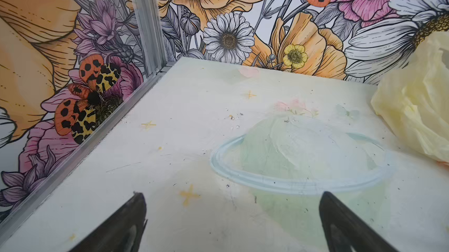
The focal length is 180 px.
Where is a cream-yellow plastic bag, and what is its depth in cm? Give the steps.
Position in the image: (436, 115)
Opposite edges: (430, 34), (430, 158)
Apparent size = 158 − 34 = 124 px
Physical size ≈ 18.3 cm
Distance = focal length × physical size ÷ apparent size = 180 × 18.3 ÷ 124 = 26.6 cm
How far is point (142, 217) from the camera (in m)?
0.089
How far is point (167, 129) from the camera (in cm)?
28.4
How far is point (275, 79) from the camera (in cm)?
42.3
